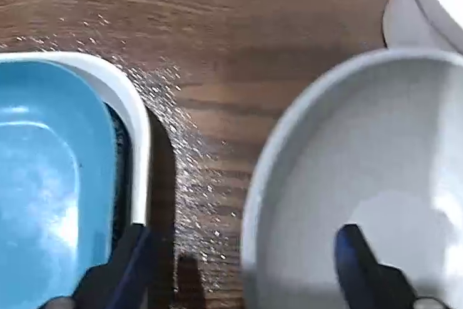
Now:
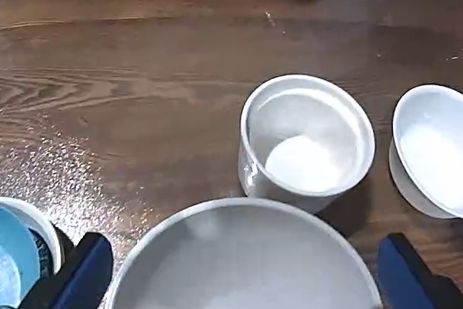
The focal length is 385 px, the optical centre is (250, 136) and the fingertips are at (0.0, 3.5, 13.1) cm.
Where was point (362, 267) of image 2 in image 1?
out of view
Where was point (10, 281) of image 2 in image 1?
[62, 179]
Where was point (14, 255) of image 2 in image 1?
[71, 138]
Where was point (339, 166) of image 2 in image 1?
out of view
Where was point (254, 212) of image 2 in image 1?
[446, 70]
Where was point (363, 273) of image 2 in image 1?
out of view
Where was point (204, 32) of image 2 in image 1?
out of view
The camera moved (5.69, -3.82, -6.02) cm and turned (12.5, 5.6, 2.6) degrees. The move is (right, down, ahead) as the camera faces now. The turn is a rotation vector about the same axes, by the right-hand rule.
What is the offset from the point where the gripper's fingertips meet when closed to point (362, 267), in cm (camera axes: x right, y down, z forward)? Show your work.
In image 1: out of view, so can't triangulate
Estimated depth: about 19.1 cm
Right of the camera: about 6.0 cm
Down from the camera: about 7.0 cm
From the fingertips = (right, down, depth) - fingertips = (6.0, 7.0, 19.1) - (0.0, 3.5, 13.1) = (6.0, 3.5, 6.0) cm
Between the fingers? no
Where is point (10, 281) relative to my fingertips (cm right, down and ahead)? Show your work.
In image 1: (62, 179)
Lens distortion: too large to triangulate
Estimated depth: about 19.1 cm
Right of the camera: about -14.8 cm
Down from the camera: about 9.0 cm
From the fingertips = (right, down, depth) - fingertips = (-14.8, 9.0, 19.1) - (0.0, 3.5, 13.1) = (-14.8, 5.5, 6.0) cm
Between the fingers? no
